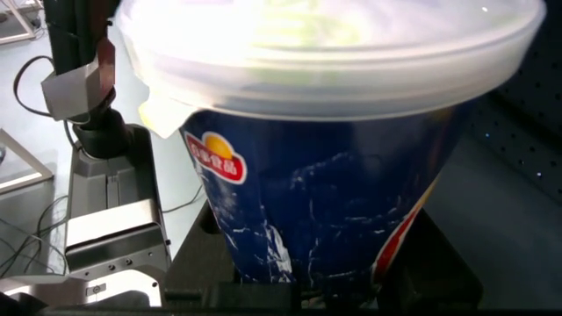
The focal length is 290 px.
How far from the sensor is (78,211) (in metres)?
0.485

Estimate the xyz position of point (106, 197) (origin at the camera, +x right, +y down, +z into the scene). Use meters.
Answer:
(-0.303, 0.072, 0.504)

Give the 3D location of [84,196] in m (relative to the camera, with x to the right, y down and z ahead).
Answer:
(-0.342, 0.069, 0.505)

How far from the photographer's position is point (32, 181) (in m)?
1.529

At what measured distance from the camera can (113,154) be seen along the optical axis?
0.546 meters

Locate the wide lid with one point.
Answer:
[325,53]

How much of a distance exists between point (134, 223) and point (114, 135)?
177 millimetres

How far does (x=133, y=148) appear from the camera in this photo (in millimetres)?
572

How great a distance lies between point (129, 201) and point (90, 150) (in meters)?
0.128

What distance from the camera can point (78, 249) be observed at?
444 millimetres

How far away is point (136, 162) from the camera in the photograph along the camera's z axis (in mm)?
556

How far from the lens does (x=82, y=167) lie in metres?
0.538

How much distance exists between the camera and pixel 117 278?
0.426m
